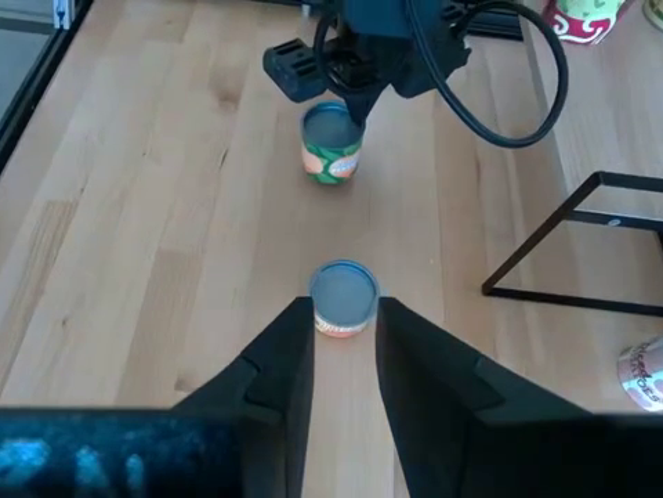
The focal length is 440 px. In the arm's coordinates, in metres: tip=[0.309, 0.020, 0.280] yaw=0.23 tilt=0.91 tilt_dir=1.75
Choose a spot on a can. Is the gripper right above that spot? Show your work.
Can: pixel (330, 130)
Where the gripper would land: (284, 456)
Gap right in the image ≈ 0.041 m
Gap up in the image ≈ 0.290 m
Image right, in the arm's axes = (cos(yaw), sin(yaw)) = (cos(0.23), sin(0.23)) = (0.974, 0.228)
Image up, in the arm's axes = (-sin(yaw), cos(yaw)) = (-0.228, 0.974)
Move = gap right * image right + gap up * image up = 0.041 * (0.974, 0.228) + 0.290 * (-0.228, 0.974) = (-0.026, 0.292) m
New position = tip + move = (0.309, 0.020) + (-0.026, 0.292) = (0.283, 0.312) m
Length of the move = sqrt((-0.026)^2 + 0.292^2) = 0.293 m
Lined up (within 0.02 m)? 0.293 >= 0.02, so no
